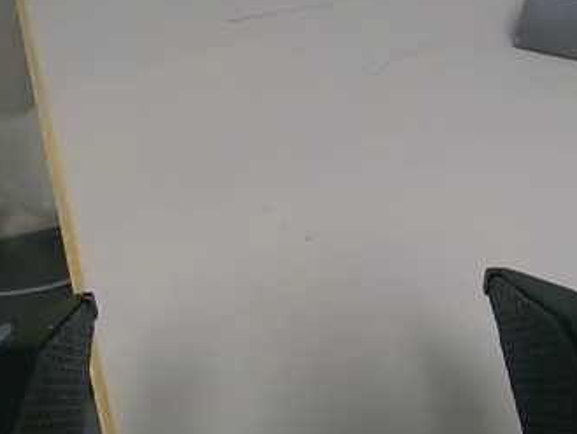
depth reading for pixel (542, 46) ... 12.4 inches.
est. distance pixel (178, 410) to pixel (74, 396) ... 3.2 inches.
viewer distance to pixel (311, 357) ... 7.9 inches.
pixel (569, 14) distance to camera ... 11.9 inches.
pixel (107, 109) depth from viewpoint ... 12.5 inches.
